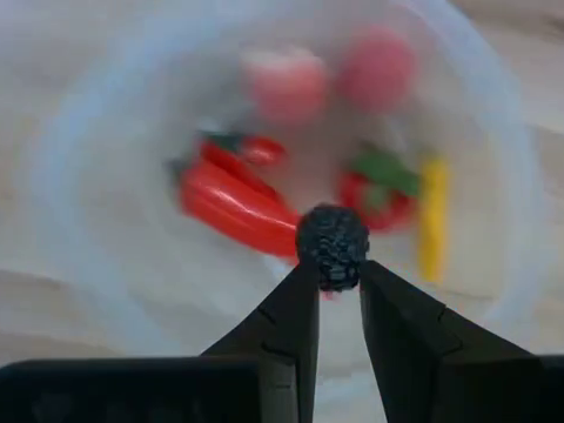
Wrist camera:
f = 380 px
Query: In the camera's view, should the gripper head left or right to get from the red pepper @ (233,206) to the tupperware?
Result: left
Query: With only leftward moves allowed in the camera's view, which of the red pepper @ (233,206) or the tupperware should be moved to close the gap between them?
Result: the red pepper
